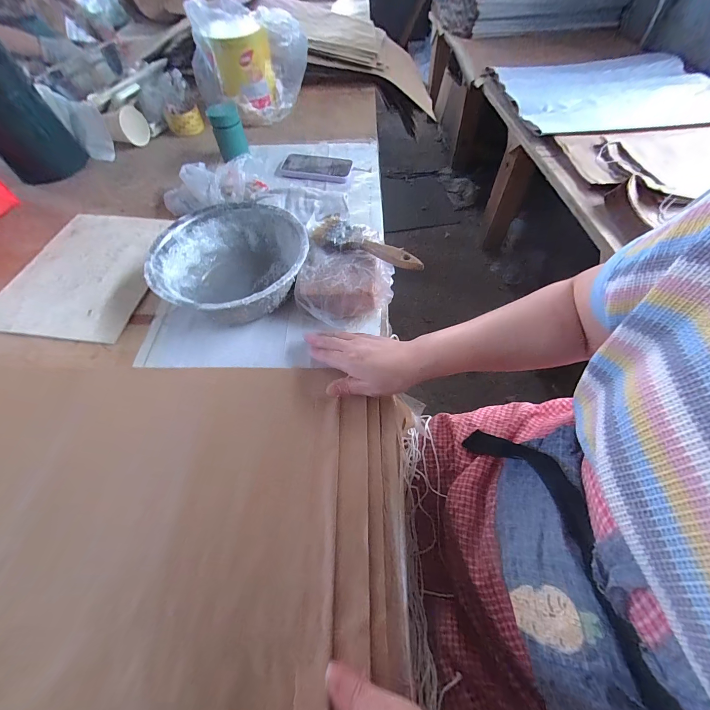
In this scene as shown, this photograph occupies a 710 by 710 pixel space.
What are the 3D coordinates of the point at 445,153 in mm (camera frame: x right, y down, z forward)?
(630, -1402, 2105)

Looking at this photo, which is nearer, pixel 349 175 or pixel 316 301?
pixel 316 301

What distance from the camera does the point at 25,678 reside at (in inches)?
9.82

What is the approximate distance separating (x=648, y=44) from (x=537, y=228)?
0.88m

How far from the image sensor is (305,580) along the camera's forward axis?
0.906 ft

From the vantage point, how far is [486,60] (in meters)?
1.57

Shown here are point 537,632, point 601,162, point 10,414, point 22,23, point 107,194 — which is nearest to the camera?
point 537,632

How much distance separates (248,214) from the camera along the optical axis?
1.630 ft

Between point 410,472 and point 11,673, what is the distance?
41.5cm

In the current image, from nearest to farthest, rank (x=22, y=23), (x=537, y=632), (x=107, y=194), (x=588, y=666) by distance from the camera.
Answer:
(x=588, y=666) → (x=537, y=632) → (x=107, y=194) → (x=22, y=23)

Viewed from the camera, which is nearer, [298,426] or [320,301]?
[298,426]

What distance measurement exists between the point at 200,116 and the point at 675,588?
1097 mm

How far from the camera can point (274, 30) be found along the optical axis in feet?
2.27

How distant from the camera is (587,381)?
0.28 m

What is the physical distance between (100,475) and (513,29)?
7.797 ft

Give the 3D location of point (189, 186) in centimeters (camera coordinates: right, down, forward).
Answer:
(-31.9, -32.4, 58.3)

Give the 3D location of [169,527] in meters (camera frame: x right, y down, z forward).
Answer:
(-0.193, 0.178, 0.314)

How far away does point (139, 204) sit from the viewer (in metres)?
0.63

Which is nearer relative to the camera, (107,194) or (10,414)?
(10,414)

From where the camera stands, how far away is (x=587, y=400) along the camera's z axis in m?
0.27

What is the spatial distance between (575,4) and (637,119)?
0.90 m

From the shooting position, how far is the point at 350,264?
16.83 inches

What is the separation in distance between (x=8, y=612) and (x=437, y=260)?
5.154ft
